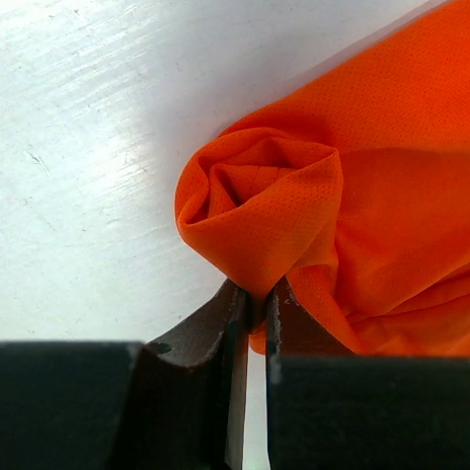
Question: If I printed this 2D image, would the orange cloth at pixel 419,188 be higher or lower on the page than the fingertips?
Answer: Higher

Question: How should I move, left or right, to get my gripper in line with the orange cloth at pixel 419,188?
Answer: right

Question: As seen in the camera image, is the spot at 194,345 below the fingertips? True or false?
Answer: True

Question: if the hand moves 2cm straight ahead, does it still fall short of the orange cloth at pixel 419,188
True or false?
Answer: True

